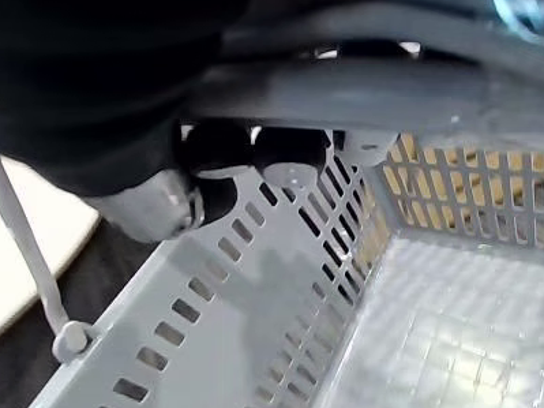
what is distance of pixel (243, 322) to the camera
(Unit: cm)
24.4
pixel (222, 67) or pixel (367, 396) nearer to camera
pixel (222, 67)
Pixel (439, 273) and pixel (251, 239): which of them is farther from the lens?
pixel (439, 273)
Which one is deeper in the image, pixel (261, 81) or pixel (78, 363)?
pixel (78, 363)
